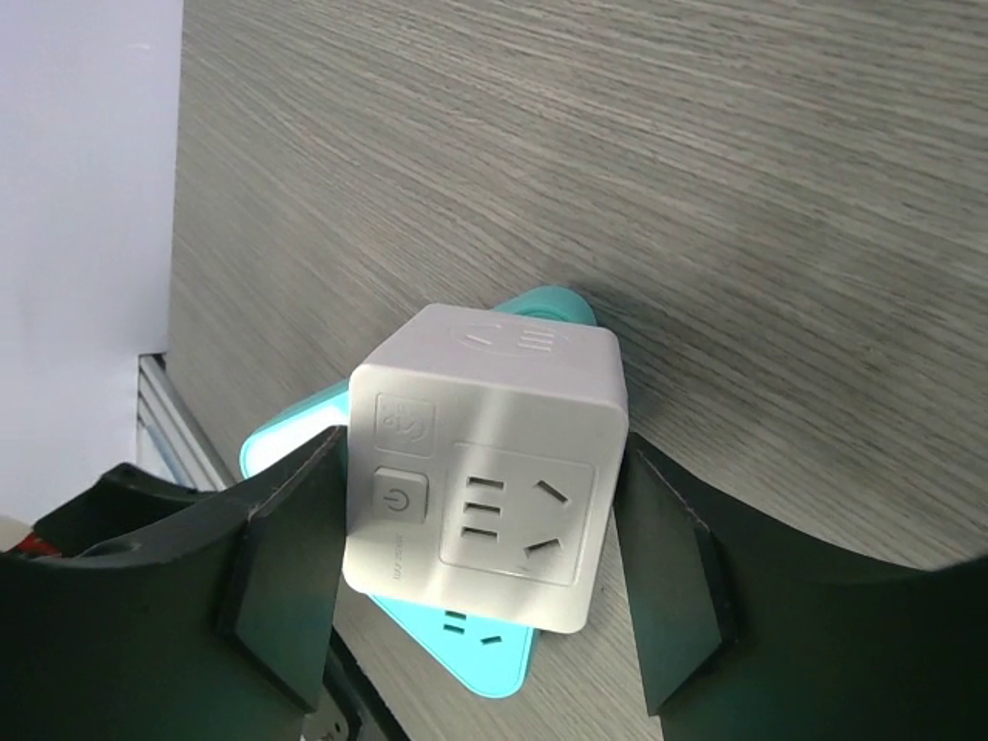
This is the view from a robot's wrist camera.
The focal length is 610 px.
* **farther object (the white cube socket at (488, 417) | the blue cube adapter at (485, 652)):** the blue cube adapter
